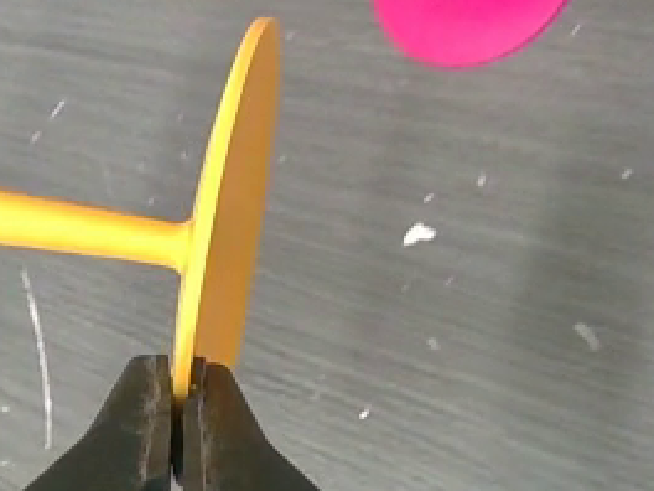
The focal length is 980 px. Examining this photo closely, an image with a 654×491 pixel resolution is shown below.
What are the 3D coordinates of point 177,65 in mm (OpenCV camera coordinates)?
(-62, -74, 400)

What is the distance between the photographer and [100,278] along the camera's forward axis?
397 mm

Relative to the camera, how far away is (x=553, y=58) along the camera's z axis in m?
0.328

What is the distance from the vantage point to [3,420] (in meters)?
0.407

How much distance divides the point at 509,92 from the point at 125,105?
16.5 cm

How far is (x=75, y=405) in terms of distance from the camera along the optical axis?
391mm

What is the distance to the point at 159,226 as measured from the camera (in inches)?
6.13

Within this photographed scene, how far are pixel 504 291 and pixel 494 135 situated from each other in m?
0.052

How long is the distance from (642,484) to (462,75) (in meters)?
0.143

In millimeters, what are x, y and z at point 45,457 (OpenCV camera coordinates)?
(-117, 88, 393)

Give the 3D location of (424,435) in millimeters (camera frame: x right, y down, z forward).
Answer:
(31, 62, 322)

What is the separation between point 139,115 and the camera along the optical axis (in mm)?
404

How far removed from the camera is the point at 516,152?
327 millimetres

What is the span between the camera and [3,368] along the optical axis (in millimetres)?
413

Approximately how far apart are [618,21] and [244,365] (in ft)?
0.559

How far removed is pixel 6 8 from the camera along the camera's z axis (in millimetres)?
458

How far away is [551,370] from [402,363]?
0.159ft
